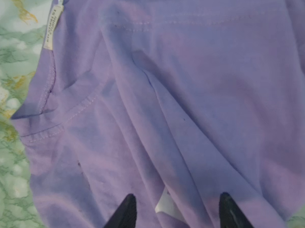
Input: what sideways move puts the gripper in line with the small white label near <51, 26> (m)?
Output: 0.115 meters to the left
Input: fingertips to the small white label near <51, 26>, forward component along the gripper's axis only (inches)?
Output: roughly 4.5 inches
